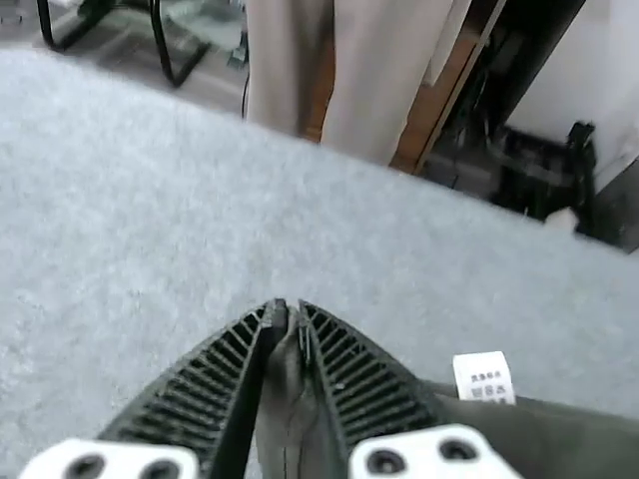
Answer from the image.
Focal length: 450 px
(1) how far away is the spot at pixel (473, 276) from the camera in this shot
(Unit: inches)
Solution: 16.5 in
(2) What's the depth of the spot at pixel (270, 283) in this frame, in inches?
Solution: 15.6 in
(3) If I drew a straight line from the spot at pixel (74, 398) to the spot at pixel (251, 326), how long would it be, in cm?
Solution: 27.5 cm
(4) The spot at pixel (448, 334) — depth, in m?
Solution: 0.382 m
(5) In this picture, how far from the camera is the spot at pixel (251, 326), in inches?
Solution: 4.7 in
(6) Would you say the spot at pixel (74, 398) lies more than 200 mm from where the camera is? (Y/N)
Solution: Y
